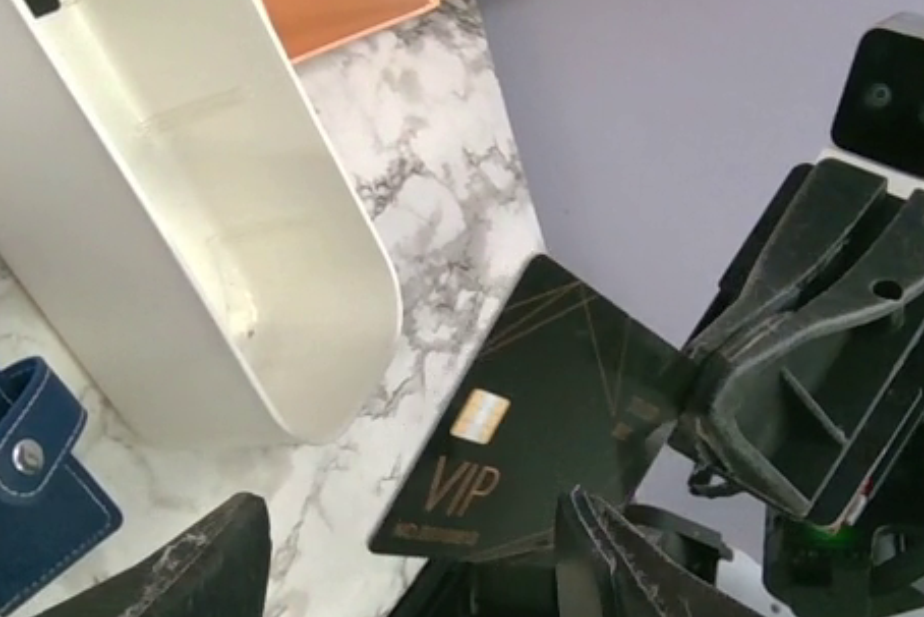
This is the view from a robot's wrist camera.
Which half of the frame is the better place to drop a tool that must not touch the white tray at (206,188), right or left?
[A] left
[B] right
B

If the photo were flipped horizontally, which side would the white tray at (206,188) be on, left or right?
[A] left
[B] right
B

